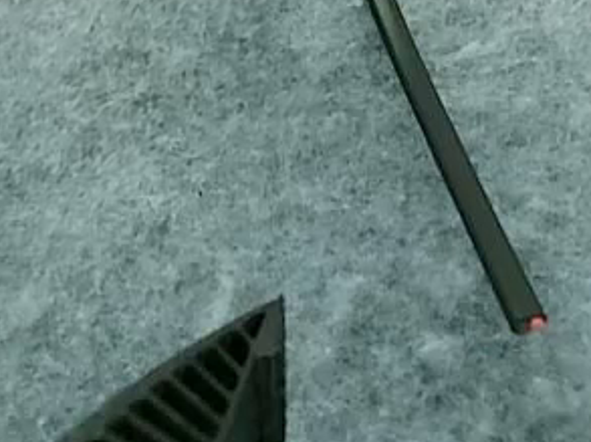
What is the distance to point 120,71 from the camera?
188 millimetres

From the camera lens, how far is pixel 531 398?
15.5 centimetres

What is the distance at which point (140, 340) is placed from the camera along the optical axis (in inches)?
6.83

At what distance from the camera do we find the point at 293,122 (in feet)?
0.579

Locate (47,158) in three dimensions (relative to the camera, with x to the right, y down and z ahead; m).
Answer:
(-0.051, -0.013, 0.188)

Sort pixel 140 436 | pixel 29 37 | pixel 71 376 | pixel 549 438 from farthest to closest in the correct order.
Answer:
pixel 29 37 > pixel 71 376 > pixel 549 438 > pixel 140 436

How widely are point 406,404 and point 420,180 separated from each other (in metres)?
0.041

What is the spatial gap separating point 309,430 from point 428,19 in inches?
3.18

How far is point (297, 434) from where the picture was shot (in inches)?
6.40

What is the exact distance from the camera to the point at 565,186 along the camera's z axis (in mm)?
161

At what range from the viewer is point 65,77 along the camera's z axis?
7.53 inches

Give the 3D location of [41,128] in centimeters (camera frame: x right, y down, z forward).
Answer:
(-5.2, -1.9, 19.0)

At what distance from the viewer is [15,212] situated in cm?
18.7

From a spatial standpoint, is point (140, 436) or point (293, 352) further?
point (293, 352)

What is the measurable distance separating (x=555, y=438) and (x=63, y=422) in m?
0.090

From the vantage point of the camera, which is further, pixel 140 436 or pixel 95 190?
pixel 95 190

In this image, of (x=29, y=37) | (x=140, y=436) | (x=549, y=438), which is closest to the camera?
(x=140, y=436)

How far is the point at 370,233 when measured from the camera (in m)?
0.167

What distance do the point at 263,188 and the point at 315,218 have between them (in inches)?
0.48

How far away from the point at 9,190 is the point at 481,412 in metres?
0.104

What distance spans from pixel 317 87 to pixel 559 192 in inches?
1.98

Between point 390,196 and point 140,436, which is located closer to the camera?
point 140,436

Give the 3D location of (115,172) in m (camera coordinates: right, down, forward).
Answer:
(-0.036, -0.010, 0.183)
